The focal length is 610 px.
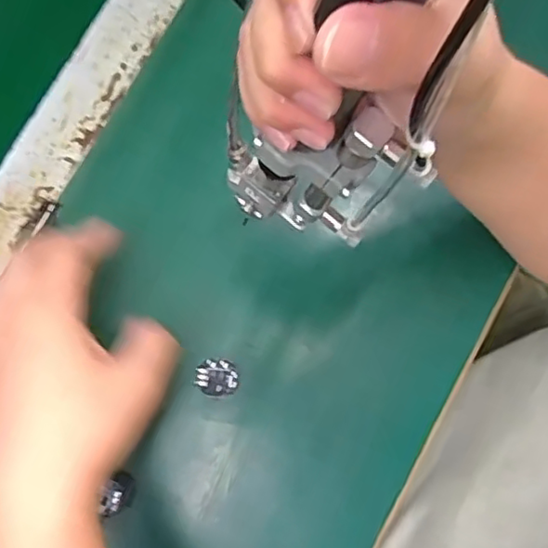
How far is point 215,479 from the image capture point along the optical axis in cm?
38.7

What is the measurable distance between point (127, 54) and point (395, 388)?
30.8 centimetres

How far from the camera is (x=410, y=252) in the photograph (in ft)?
1.45

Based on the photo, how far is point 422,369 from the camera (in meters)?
0.44

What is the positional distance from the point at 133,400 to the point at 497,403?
25.5 centimetres

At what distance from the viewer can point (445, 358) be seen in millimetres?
436

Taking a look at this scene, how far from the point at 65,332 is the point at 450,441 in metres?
0.29

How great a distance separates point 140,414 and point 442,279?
23.9 centimetres

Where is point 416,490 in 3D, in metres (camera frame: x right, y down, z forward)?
(0.103, 0.162, 0.458)

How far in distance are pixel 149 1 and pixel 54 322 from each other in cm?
27.9

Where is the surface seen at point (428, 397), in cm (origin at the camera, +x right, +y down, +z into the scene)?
(10.5, 8.7, 43.5)

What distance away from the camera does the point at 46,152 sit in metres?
0.43

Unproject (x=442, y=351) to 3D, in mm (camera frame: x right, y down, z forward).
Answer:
(114, 55, 436)

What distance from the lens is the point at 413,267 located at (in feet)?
1.45

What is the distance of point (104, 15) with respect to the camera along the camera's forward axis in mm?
454

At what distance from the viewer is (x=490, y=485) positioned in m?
0.39

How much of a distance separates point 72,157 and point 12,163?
0.04m

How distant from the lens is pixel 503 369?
437 millimetres
